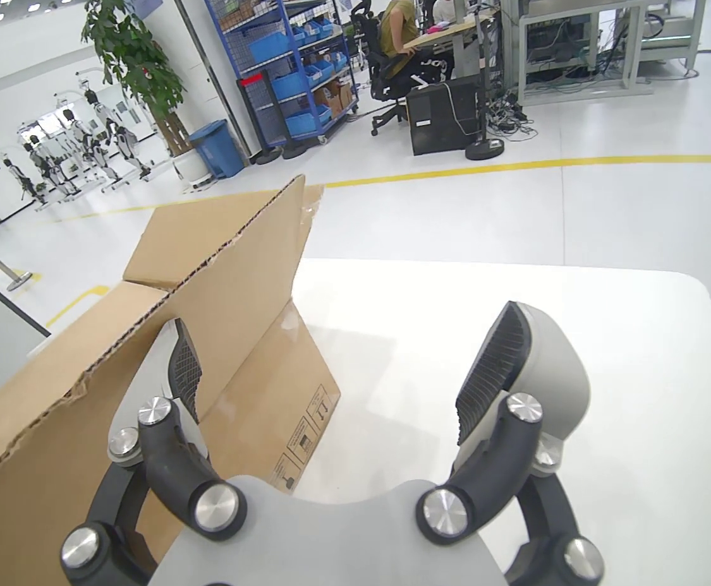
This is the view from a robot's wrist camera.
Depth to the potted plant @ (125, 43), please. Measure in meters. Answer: 2.473
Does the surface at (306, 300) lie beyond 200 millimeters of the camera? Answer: yep
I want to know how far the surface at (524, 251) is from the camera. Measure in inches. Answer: 53.3
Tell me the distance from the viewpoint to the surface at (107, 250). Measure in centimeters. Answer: 262.2
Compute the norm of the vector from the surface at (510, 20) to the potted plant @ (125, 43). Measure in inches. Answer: 138.2
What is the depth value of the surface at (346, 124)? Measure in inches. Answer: 140.7
